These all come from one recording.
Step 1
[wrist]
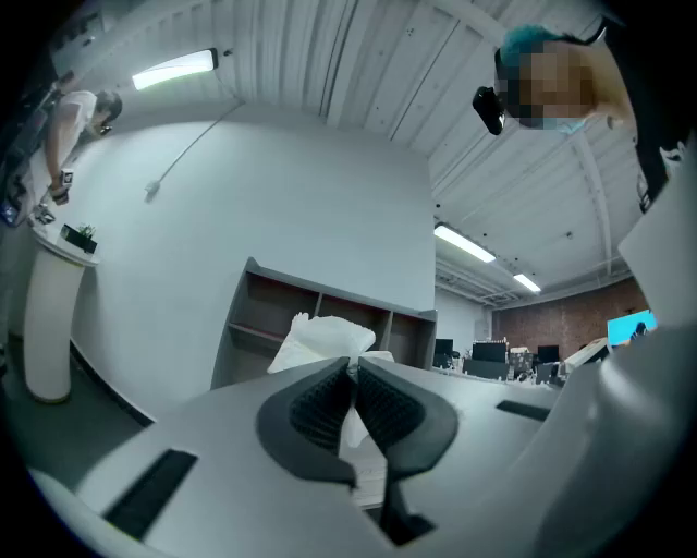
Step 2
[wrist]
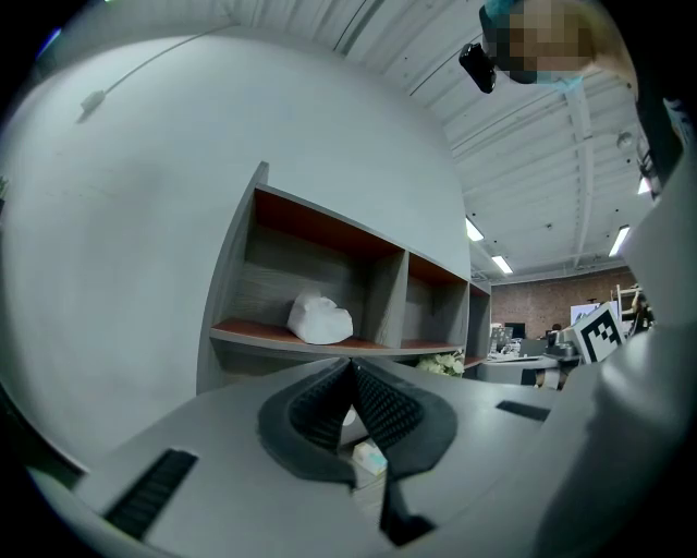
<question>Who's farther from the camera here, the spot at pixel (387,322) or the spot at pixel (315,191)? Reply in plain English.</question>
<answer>I'd go with the spot at pixel (315,191).</answer>
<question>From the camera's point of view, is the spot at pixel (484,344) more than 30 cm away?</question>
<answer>yes</answer>
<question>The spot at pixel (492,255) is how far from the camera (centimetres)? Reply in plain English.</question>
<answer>Its depth is about 283.4 cm.</answer>
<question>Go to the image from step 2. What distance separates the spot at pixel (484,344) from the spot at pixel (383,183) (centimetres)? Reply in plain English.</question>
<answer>Best guess: 75.0 cm.</answer>
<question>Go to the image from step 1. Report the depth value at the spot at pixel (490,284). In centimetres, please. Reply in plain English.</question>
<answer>It's about 324.5 cm away.</answer>
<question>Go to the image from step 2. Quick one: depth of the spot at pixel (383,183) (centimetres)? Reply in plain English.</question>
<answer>About 51.6 cm from the camera.</answer>
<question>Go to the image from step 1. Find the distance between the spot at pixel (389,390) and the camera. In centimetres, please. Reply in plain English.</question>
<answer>6.9 cm.</answer>
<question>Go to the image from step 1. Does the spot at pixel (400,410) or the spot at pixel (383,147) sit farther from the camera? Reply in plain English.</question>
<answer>The spot at pixel (383,147) is further.</answer>
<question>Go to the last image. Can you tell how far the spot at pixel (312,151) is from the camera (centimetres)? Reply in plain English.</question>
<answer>It's about 39.7 cm away.</answer>
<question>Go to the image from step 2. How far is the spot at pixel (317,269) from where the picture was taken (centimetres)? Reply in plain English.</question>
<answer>About 37.1 cm from the camera.</answer>
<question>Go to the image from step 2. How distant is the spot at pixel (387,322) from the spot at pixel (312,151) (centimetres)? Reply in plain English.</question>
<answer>Estimated: 50.0 cm.</answer>
